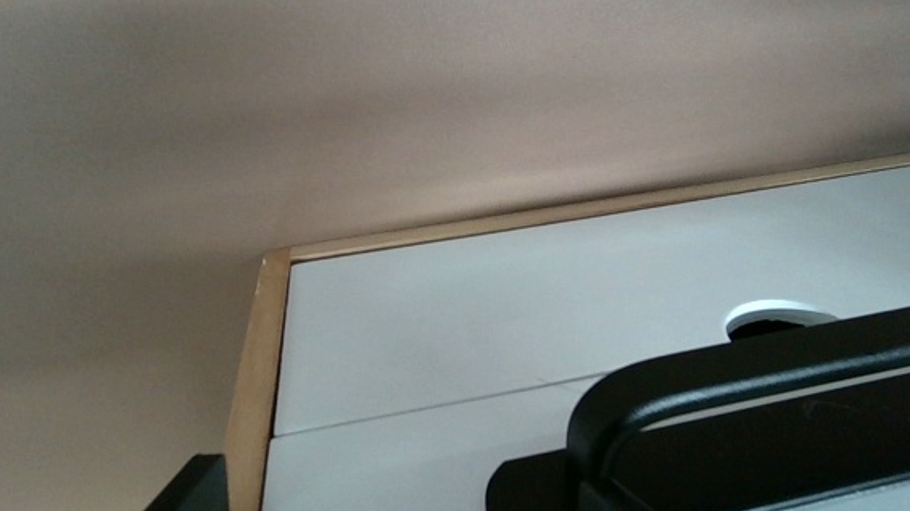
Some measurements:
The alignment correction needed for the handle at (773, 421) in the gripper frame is 3.5 in right and 0.6 in up.
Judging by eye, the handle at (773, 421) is 5.9 in from the camera.
